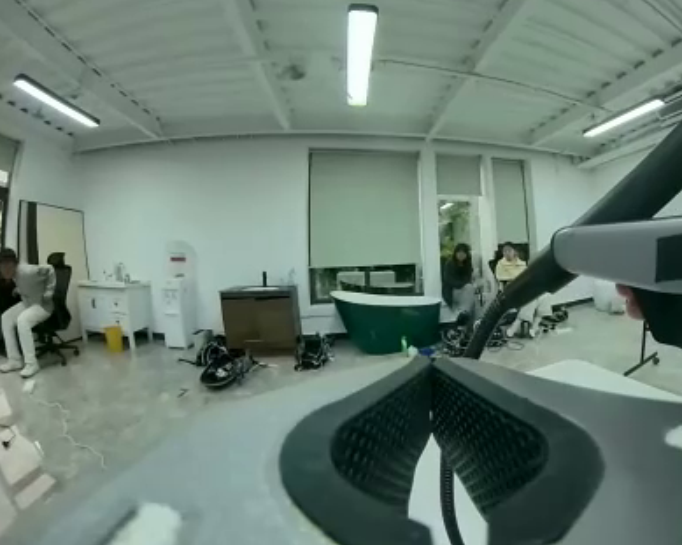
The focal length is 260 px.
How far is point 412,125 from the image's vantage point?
2.969 metres

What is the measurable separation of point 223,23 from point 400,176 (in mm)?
2625

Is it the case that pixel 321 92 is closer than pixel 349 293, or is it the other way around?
pixel 321 92

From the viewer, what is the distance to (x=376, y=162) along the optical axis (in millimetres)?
3349

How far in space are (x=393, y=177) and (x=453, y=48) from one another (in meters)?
1.900

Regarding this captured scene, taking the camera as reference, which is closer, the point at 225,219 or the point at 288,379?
the point at 288,379

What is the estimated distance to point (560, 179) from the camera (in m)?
3.111

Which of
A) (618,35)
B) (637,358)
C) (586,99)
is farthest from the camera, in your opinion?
(586,99)

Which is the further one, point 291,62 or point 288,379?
point 288,379

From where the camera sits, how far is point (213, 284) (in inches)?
134.14

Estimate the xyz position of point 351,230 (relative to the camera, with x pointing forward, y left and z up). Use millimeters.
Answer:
(3445, -125, 541)

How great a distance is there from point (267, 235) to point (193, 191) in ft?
3.775

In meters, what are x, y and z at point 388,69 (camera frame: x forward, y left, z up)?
(1.980, -0.323, 1.850)

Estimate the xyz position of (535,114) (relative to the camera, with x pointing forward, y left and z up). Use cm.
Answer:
(228.5, -230.8, 195.6)

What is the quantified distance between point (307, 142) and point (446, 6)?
2.401 m

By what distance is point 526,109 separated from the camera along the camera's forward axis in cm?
221.6

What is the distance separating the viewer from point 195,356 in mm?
2946

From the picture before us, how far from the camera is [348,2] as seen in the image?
49.90 inches

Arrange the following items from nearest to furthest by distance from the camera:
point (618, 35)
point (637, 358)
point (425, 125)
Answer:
point (618, 35)
point (637, 358)
point (425, 125)

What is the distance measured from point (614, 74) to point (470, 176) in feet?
7.416

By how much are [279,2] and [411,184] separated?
2602 millimetres

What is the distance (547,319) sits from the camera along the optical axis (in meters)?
2.713

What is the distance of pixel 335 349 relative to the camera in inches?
119.90
